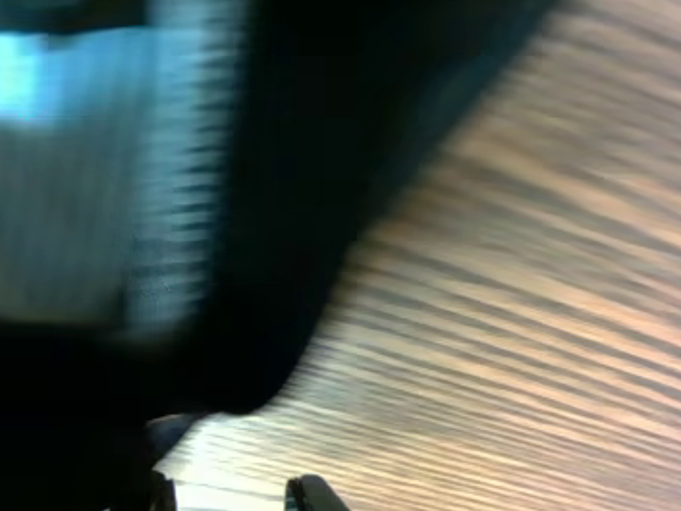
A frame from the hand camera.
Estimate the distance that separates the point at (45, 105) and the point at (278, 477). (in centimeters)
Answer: About 9.7 cm apart.
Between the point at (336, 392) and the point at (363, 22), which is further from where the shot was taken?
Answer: That's the point at (336, 392).
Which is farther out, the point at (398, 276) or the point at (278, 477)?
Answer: It would be the point at (278, 477).
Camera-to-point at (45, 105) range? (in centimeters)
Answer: That's 7.3 cm.
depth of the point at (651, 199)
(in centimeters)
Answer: The point at (651, 199) sits about 9.1 cm away.
